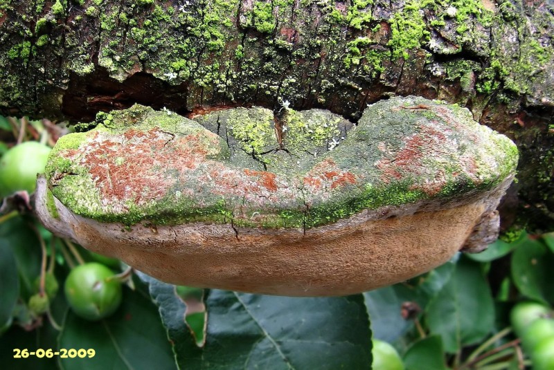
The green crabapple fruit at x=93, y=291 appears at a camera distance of 23.9 cm.
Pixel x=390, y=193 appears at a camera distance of 15.6 cm.
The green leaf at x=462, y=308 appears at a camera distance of 29.9 cm.
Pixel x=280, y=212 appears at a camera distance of 15.5 cm.
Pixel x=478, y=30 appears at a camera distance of 17.1 cm.
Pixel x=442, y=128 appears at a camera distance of 16.0 cm.
